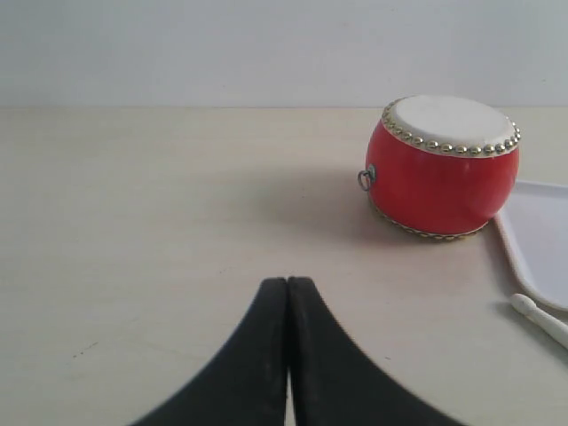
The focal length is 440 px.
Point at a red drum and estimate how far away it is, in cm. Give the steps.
Position in the image: (444, 169)
Opposite edges: (369, 141), (511, 189)
Size in the image = sqrt((511 - 369)**2 + (189 - 141)**2) = 150 px
Real size ~ 13.4 cm
Depth = focal length * real size / size in the image = 440 * 13.4 / 150 = 39.3 cm
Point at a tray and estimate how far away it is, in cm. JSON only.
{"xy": [543, 253], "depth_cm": 40.9}
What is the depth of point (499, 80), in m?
0.691
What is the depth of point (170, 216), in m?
0.442
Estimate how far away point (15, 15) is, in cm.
58.1
